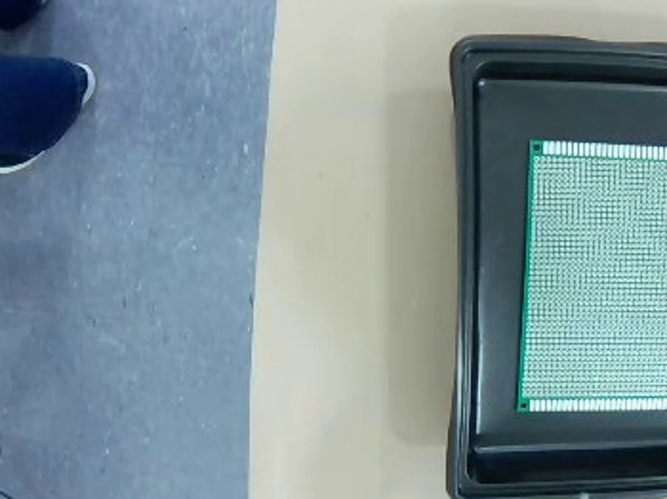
(1) Distance from camera to the point at (416, 406): does it exceed 0.2 m? Return a boolean.
Solution: True
(2) Distance from camera to the point at (454, 421): does it exceed 0.1 m? Return a boolean.
Solution: True
(3) Distance from camera to the point at (239, 178): does it exceed 0.6 m? Return a boolean.
Solution: True
(4) Distance from camera to the point at (153, 138): does it exceed 0.53 m? Return a boolean.
Solution: True
(5) Distance from camera to the point at (540, 115): does it exceed 0.2 m? Return a boolean.
Solution: True
(6) Distance from camera to the point at (235, 176): does it exceed 2 m? Return a boolean.
Solution: False
(7) How far does the point at (620, 155) lie from the point of view of this shot? A rough figure will do.
Solution: 0.27 m
